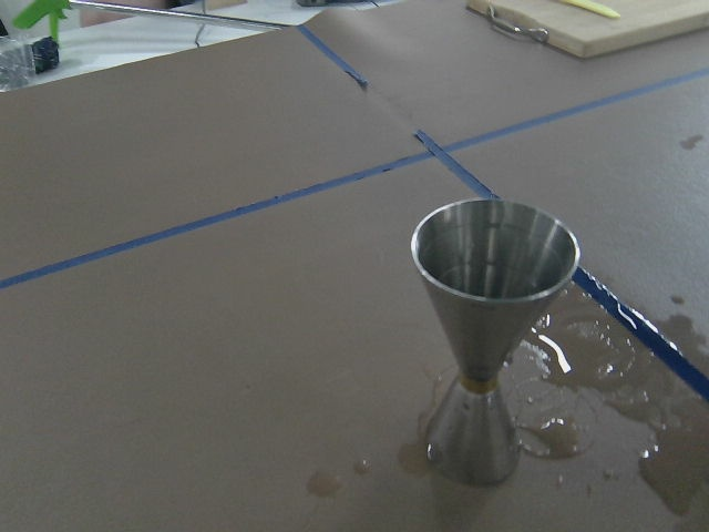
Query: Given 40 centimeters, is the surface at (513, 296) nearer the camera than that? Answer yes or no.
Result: Yes.
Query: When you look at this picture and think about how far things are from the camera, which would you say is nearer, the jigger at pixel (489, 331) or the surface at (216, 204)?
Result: The jigger at pixel (489, 331).
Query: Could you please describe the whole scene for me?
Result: A metal double-cone jigger stands on a brown surface marked with strips of blue tape, with spilled liquid around its base. A wooden board with a metal handle and a yellow item on it sits at the top right. Some other items, including something bright green, are partly visible along the top left edge.
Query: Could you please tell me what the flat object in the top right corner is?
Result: A wooden board with a metal handle
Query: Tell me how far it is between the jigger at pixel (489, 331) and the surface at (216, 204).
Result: ~28.8 centimeters.
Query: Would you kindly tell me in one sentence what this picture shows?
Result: The picture shows a metal double-cone jigger standing beside a puddle on a brown surface with blue tape lines, with a wooden board in the background.
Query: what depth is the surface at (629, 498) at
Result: ~20.6 centimeters.
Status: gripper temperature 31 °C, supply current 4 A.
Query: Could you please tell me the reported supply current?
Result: 4 A
